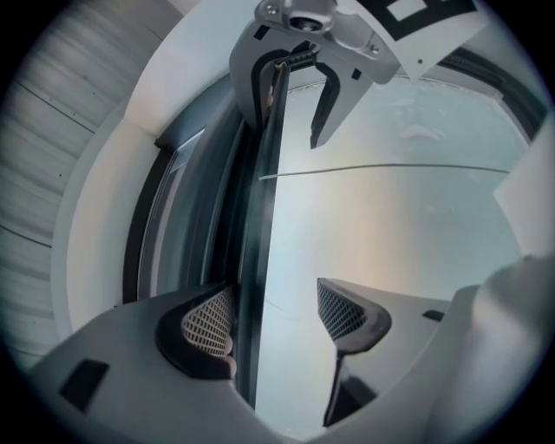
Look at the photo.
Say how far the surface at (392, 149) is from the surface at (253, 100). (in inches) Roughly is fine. I'd say 8 inches.
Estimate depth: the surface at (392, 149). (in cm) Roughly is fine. About 14 centimeters.
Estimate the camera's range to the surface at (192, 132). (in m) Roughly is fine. Depth: 0.47 meters.
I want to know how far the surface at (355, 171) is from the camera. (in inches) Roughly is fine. Depth: 6 inches.
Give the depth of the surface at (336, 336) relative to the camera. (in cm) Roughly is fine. The depth is 6 centimeters.
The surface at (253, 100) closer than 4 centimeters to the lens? no
